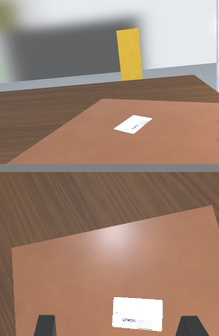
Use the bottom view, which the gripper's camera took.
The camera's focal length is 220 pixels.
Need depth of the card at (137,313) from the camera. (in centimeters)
39.9 cm

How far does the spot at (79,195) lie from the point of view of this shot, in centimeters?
47.9 cm

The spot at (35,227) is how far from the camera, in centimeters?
47.3 cm

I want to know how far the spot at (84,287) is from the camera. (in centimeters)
42.4 cm

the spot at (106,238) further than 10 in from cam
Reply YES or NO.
YES

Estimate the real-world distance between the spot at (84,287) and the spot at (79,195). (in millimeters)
197 mm

